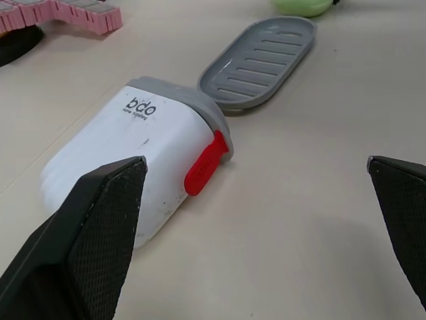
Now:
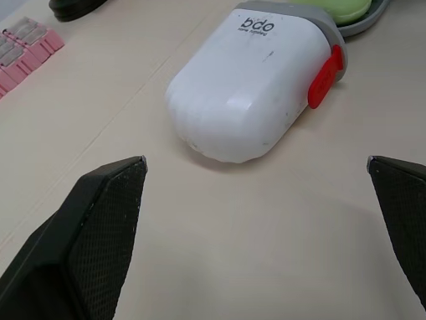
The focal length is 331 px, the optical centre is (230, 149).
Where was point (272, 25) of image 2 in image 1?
[154, 109]
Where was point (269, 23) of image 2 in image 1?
[152, 105]
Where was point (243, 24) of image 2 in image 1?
[128, 105]
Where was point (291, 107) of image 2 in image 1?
[166, 197]
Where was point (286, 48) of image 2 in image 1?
[162, 135]
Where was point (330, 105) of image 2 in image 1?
[217, 188]
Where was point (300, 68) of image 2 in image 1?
[175, 157]
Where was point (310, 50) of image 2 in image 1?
[188, 138]
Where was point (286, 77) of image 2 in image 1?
[159, 167]
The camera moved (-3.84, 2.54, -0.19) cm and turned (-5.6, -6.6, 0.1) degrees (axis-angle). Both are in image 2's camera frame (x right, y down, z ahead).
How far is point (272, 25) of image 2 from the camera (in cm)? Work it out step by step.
Match in image 1: (154, 109)
Lens distortion: small
Without the rotation = (154, 109) rotated by (5.6, 6.6, -0.1) degrees = (192, 77)
Disparity in x = 192 - 272 = -80 px
Pixels from centre = 192 - 230 = -38 px
Depth = (focal length * move right - pixels from centre * move ahead) / disparity = (331 * (-3.84) - (-38) * (-0.19)) / (-80) = (-1271.04 - 7.22) / (-80) = -1278.26 / (-80) = 16.0 cm
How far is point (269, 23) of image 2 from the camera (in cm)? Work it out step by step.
Match in image 1: (152, 105)
Lens distortion: small
Without the rotation = (152, 105) rotated by (5.6, 6.6, -0.1) degrees = (190, 73)
Disparity in x = 190 - 269 = -79 px
Pixels from centre = 190 - 230 = -40 px
Depth = (focal length * move right - pixels from centre * move ahead) / disparity = (331 * (-3.84) - (-40) * (-0.19)) / (-79) = (-1271.04 - 7.6) / (-79) = -1278.64 / (-79) = 16.2 cm
